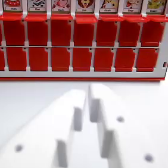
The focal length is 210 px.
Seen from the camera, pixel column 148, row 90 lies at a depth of 0.333 meters.
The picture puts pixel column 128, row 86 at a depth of 0.331 meters.
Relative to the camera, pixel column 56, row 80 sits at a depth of 0.318 meters.
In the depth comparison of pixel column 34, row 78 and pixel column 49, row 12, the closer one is pixel column 49, row 12.
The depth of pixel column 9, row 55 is 0.283 meters.
